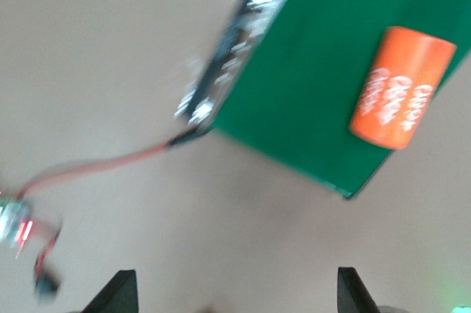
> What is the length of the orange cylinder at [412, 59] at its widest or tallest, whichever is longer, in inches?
around 3.4 inches
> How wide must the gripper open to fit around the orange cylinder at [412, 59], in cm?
around 4.8 centimeters
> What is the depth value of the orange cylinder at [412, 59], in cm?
around 24.0 centimeters
